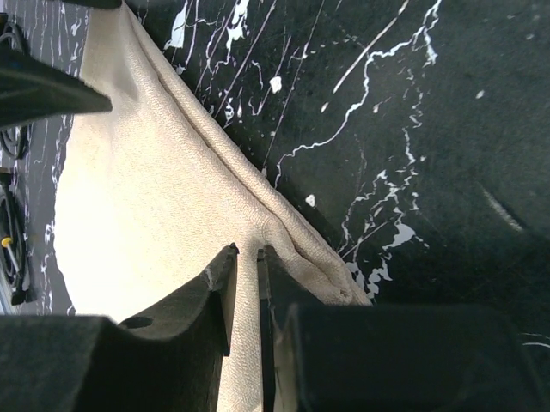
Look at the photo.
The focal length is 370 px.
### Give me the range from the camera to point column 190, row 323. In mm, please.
The depth of point column 190, row 323 is 70 mm.

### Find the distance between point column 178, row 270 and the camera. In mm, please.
The estimated depth of point column 178, row 270 from the camera is 197 mm.

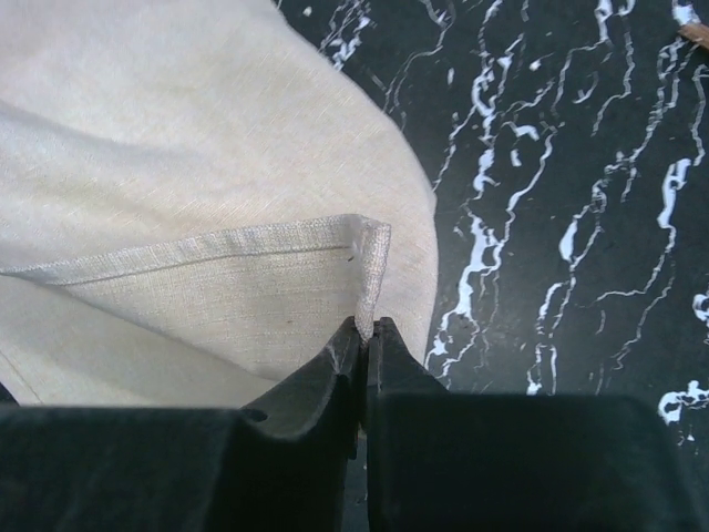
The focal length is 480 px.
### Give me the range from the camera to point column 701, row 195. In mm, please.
The depth of point column 701, row 195 is 308 mm.

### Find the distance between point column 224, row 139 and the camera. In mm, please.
The estimated depth of point column 224, row 139 from the camera is 288 mm.

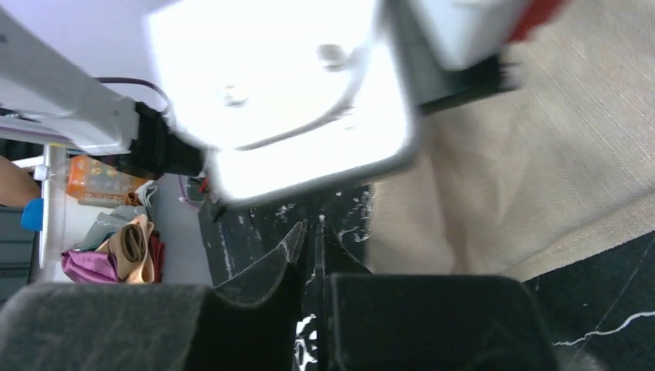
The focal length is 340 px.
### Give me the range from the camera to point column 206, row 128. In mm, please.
The depth of point column 206, row 128 is 60 mm.

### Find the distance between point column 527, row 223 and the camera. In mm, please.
The estimated depth of point column 527, row 223 from the camera is 170 mm.

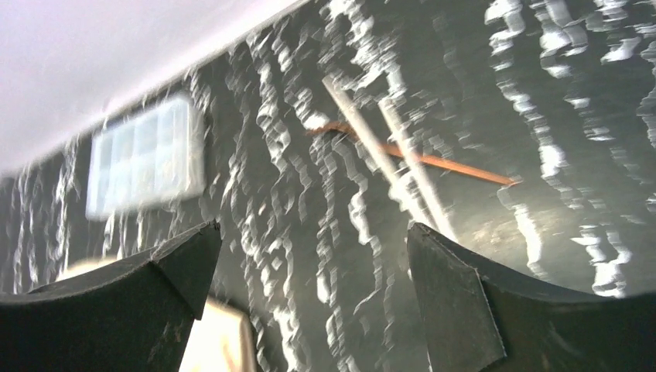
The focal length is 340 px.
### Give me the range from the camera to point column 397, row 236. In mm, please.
The depth of point column 397, row 236 is 325 mm.

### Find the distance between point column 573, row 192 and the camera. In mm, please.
The estimated depth of point column 573, row 192 from the camera is 268 mm.

